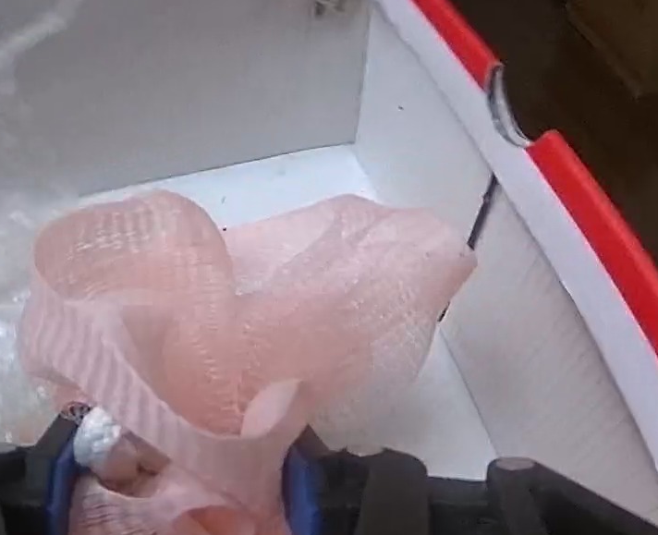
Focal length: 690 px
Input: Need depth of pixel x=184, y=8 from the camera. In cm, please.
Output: 24.1 cm.
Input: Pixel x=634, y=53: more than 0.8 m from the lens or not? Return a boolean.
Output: True
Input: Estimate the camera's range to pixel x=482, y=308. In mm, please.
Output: 215 mm.
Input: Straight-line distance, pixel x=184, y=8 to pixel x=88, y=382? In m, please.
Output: 0.177 m.
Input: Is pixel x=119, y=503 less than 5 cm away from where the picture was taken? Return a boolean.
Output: False
